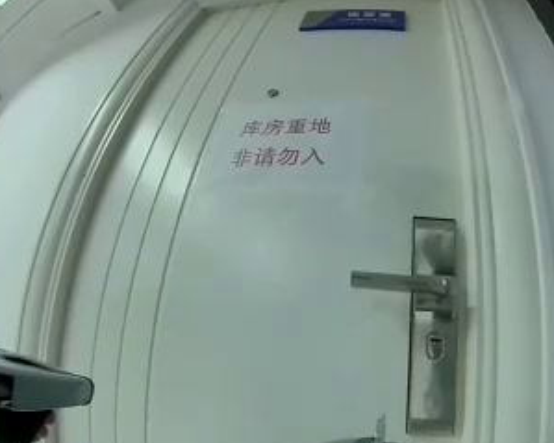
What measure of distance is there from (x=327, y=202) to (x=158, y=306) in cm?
34.9

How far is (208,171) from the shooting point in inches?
24.26

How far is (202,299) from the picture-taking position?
1.589ft

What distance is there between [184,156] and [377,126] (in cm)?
41.0

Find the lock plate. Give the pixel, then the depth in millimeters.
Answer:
(432,325), 333 millimeters

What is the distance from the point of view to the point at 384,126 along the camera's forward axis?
1.770ft

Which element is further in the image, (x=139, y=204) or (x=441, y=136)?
(x=139, y=204)

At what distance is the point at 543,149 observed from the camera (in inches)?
14.92

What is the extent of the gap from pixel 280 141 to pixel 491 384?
57.0 cm

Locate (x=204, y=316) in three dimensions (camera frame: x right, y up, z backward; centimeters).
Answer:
(-12.6, -14.9, -46.9)

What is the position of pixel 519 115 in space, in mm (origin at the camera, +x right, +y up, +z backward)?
(424, 238, -406)

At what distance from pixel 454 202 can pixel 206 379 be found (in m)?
0.506

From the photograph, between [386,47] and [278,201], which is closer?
[278,201]

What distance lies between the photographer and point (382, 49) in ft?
2.216

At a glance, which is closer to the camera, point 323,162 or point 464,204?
point 464,204

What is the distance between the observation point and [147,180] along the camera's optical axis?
673 millimetres

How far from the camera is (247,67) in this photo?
2.531 feet

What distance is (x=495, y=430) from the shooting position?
212mm
